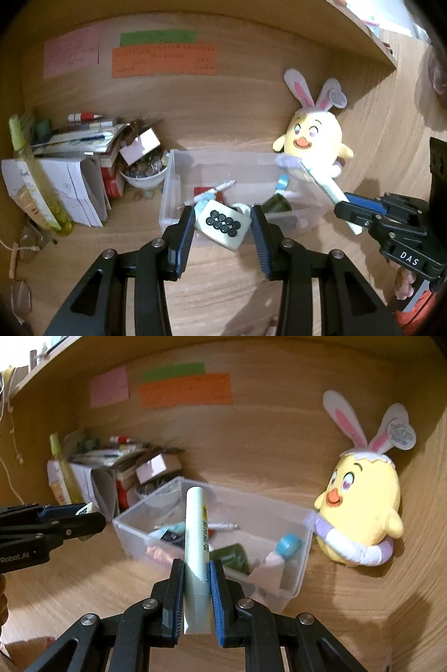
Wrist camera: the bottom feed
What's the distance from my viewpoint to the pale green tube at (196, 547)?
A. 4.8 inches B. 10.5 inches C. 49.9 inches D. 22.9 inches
A
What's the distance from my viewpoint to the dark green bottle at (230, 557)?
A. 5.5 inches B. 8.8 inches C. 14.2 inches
B
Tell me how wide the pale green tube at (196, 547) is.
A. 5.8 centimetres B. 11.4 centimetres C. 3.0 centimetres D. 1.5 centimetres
D
